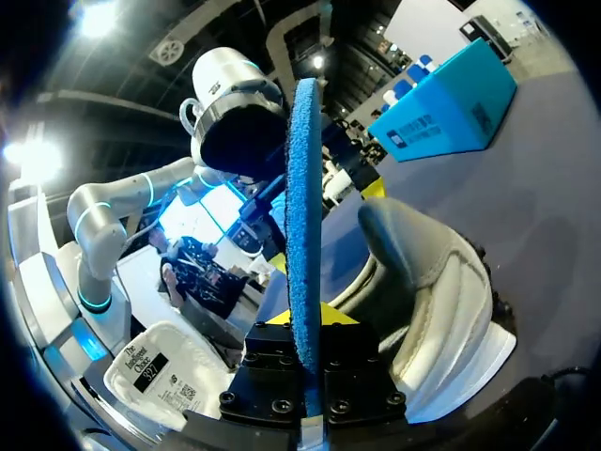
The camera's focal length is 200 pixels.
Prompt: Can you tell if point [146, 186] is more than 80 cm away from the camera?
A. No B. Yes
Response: A

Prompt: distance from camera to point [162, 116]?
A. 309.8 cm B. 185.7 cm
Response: A

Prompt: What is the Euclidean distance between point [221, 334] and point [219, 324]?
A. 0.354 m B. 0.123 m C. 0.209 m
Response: C

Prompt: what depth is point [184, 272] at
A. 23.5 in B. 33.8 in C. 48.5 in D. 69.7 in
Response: C

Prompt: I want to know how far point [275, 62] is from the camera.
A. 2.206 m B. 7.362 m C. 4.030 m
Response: C

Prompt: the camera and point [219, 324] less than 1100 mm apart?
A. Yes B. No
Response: B

